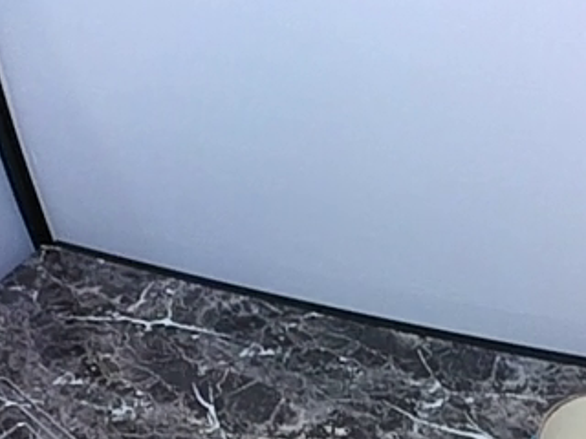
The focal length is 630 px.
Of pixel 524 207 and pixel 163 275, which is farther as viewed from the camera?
pixel 163 275

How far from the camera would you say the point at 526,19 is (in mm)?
529

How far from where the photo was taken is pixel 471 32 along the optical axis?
56.2cm

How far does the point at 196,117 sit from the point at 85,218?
0.348 meters

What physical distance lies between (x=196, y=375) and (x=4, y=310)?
0.375 metres

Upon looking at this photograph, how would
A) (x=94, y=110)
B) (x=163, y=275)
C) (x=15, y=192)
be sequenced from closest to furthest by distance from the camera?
(x=94, y=110) < (x=163, y=275) < (x=15, y=192)

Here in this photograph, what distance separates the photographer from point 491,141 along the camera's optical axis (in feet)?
2.002

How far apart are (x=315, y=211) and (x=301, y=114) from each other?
0.128m

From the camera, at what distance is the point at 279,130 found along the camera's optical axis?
0.733m

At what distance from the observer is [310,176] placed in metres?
0.745

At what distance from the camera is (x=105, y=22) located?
774mm

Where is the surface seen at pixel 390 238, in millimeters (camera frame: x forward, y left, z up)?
(736, -116, -23)

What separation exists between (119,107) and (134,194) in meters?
0.142

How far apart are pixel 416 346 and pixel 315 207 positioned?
20.8 centimetres

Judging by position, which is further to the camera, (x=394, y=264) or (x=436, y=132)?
(x=394, y=264)

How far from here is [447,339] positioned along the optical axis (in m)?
0.731

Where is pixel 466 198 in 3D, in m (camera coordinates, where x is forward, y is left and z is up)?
(0.660, -0.187, 0.023)

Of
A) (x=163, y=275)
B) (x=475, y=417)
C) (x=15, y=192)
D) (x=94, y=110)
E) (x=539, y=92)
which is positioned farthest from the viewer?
(x=15, y=192)

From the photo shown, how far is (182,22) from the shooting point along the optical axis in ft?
2.349

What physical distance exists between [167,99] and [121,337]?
0.319 meters

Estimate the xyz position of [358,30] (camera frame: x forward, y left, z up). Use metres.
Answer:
(0.617, -0.063, 0.193)

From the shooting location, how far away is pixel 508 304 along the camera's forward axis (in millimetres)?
704

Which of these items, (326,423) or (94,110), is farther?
(94,110)
